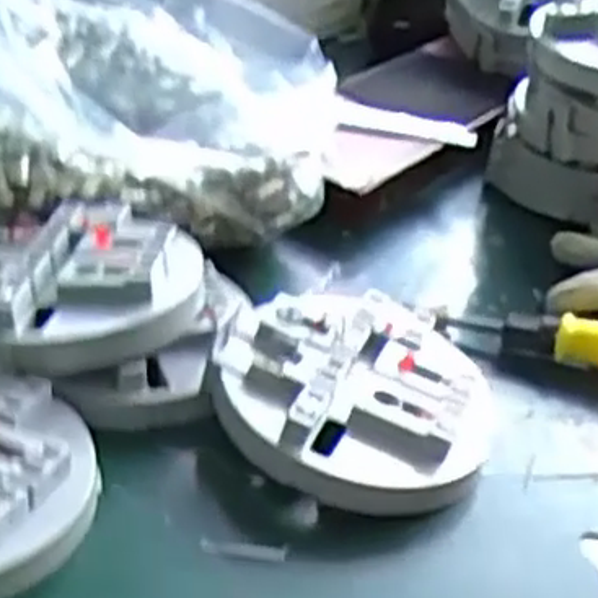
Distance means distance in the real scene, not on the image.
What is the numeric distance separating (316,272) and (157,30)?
157 millimetres

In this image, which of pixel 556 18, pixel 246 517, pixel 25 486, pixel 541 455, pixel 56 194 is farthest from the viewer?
pixel 556 18

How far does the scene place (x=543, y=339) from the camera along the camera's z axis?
452 millimetres

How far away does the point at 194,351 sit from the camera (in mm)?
401

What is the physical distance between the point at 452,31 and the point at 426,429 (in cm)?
36.9

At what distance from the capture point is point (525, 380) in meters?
0.44

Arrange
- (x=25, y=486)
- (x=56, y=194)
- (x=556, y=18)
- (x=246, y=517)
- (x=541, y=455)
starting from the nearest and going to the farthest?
(x=25, y=486), (x=246, y=517), (x=541, y=455), (x=56, y=194), (x=556, y=18)

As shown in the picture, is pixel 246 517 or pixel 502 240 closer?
pixel 246 517

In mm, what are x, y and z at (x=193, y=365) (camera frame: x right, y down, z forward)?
(-40, 25, 393)

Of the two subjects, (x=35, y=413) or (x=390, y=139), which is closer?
(x=35, y=413)

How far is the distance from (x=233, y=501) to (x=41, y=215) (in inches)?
6.37

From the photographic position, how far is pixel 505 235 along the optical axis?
1.772 ft

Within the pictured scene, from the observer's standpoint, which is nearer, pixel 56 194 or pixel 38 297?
pixel 38 297

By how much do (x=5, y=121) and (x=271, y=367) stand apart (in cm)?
18.0

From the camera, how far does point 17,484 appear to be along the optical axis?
31.8cm

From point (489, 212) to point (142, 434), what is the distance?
260mm

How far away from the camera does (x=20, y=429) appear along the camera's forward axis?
0.34m

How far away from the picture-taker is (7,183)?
0.44 meters

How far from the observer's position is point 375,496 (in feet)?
1.15

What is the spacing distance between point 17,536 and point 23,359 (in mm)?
76

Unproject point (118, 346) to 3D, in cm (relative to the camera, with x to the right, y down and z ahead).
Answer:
(-6.5, 1.7, 37.4)

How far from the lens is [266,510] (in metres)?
0.36

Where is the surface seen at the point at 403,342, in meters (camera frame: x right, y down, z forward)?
(0.039, 0.017, 0.403)
